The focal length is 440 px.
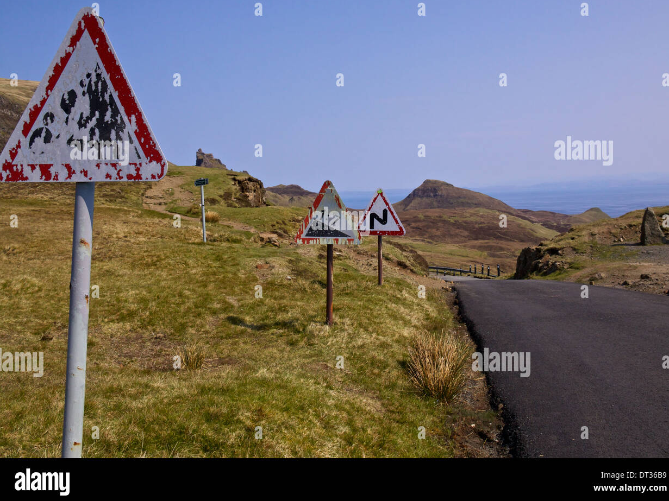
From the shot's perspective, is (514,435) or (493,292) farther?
(493,292)

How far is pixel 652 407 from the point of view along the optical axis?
6214 millimetres

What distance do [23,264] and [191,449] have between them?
1389 centimetres

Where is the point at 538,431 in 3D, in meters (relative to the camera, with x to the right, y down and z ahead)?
(2.81, 2.49, 5.98)

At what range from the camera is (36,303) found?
12061 mm

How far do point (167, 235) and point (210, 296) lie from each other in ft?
34.4

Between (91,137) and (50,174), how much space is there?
36 cm

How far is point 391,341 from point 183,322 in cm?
551

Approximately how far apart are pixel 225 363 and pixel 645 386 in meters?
7.51

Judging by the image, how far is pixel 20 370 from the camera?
8.09 m

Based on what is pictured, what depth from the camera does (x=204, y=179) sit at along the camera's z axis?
70.4 feet

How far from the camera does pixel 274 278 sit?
16.0m

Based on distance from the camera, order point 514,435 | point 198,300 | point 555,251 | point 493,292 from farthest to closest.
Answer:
point 555,251 → point 493,292 → point 198,300 → point 514,435

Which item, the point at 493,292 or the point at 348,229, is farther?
the point at 493,292

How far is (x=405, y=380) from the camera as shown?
8.36 metres

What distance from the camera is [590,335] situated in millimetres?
10064

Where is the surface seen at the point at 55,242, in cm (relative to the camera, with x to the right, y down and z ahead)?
(-1170, -34, 1850)

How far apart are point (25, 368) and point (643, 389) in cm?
1070

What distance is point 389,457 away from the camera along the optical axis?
5.46m

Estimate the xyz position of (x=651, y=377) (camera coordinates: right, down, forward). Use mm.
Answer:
(5346, 2146, 7308)

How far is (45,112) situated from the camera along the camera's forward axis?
2884mm
